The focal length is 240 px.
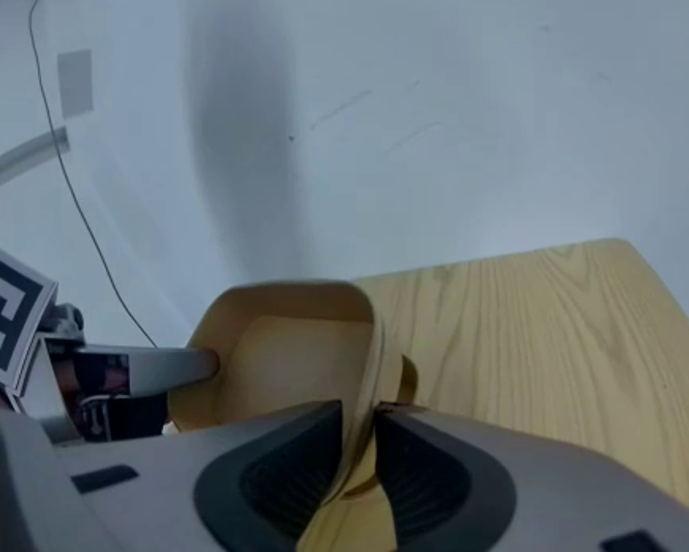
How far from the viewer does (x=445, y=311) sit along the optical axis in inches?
9.61

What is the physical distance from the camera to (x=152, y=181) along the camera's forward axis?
48.6 centimetres

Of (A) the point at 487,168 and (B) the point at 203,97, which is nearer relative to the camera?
(A) the point at 487,168

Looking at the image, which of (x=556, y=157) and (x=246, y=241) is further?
(x=246, y=241)

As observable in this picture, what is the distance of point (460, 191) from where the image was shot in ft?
0.828

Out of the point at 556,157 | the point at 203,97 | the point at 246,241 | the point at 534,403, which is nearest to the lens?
the point at 534,403

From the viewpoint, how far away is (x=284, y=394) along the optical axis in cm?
15.4

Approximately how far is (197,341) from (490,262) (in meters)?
0.330

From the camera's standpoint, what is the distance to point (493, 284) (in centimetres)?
24.0

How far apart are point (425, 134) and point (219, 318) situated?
10.89 inches

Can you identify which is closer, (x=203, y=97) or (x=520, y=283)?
(x=520, y=283)

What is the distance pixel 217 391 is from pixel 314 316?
0.112m

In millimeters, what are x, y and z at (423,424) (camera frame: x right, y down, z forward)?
(29, 55, 77)

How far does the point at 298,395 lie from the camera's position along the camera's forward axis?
151 mm

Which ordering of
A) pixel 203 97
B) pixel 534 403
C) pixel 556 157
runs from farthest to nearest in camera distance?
pixel 203 97 > pixel 556 157 > pixel 534 403

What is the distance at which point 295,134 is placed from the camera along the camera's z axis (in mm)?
297

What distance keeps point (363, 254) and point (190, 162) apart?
38.2 centimetres

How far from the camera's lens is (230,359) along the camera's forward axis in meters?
0.189

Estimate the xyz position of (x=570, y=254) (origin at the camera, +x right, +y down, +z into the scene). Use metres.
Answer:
(0.260, -0.028, 0.209)

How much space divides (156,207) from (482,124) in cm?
72.3

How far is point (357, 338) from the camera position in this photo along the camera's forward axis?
5.90 inches

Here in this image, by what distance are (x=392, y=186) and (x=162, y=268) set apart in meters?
0.785

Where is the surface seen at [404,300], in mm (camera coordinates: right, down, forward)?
(76, 31, 294)
